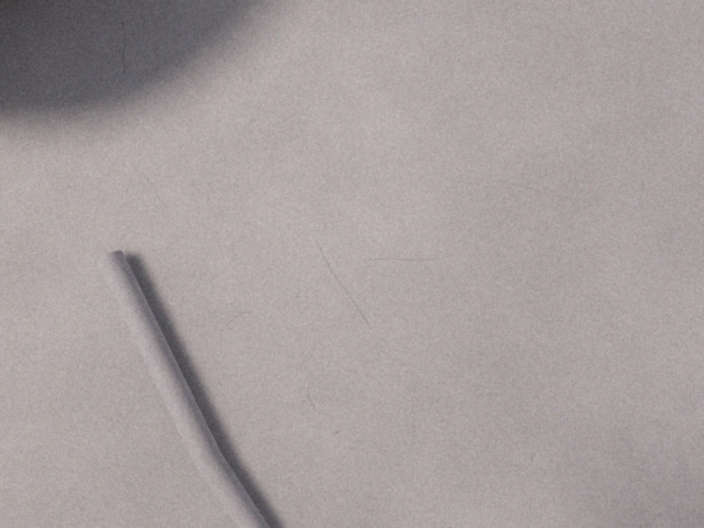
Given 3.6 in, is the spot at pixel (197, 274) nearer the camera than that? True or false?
False
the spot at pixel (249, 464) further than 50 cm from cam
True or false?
False
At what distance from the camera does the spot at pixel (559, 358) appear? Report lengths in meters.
0.200 m.
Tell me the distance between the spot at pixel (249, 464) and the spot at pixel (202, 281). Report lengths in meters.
roughly 0.044 m
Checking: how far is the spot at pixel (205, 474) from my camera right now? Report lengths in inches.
7.9 in or so.
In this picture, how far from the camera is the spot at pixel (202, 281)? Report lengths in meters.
Its depth is about 0.207 m.
